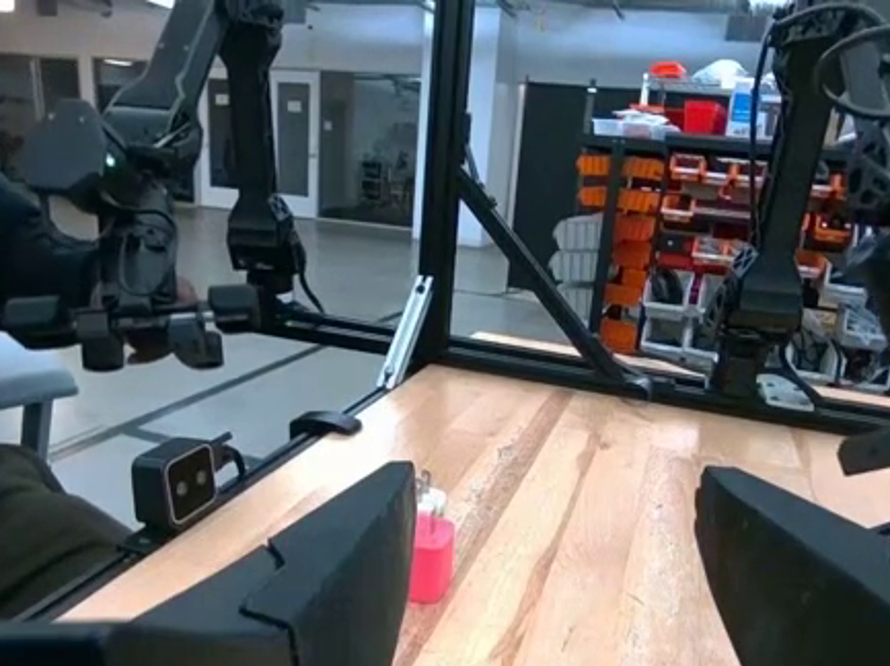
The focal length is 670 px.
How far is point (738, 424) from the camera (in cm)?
71.9
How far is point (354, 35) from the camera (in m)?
4.61
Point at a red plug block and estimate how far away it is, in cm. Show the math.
Position in the image: (432, 543)
Edges: (429, 602), (436, 516)
Size in the image = √((436 − 429)² + (602 − 516)²) = 86 px
Actual size ≈ 4.9 cm
Distance = focal length × actual size ÷ size in the image = 670 × 4.9 ÷ 86 = 38.2 cm
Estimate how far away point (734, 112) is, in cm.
234.1
